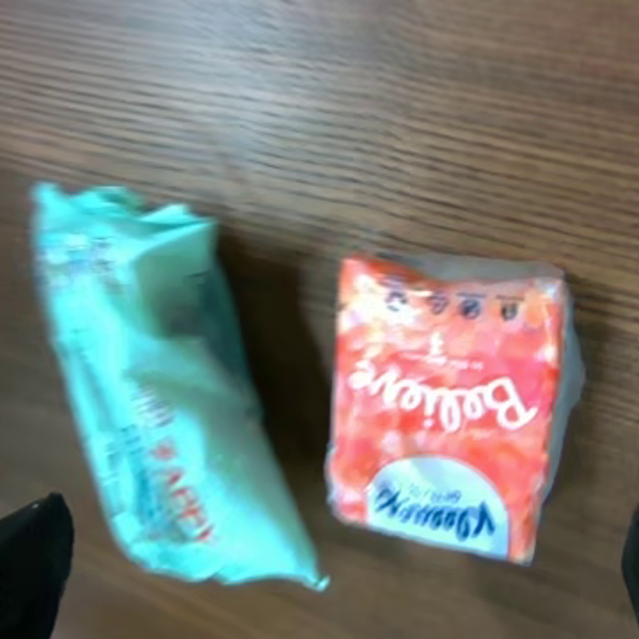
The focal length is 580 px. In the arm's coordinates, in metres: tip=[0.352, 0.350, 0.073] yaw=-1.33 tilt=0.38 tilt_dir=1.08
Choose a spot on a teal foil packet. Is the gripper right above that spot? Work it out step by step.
Teal foil packet: at (205, 524)
Going straight down, the gripper lands at: (407, 423)
Error right in the picture: about -0.047 m
Error up in the picture: about -0.025 m
Picture right, in the arm's axes = (cos(yaw), sin(yaw)) = (cos(-1.33), sin(-1.33)) = (0.238, -0.971)
Picture up, in the arm's axes = (-sin(yaw), cos(yaw)) = (0.971, 0.238)
Move = error right * picture right + error up * picture up = -0.047 * (0.238, -0.971) + (-0.025) * (0.971, 0.238) = (-0.035, 0.040) m
New position = tip + move = (0.352, 0.350) + (-0.035, 0.040) = (0.317, 0.390) m
Length of the move = sqrt((-0.035)^2 + 0.040^2) = 0.053 m
Lined up (within 0.02 m)? 0.053 >= 0.02, so no
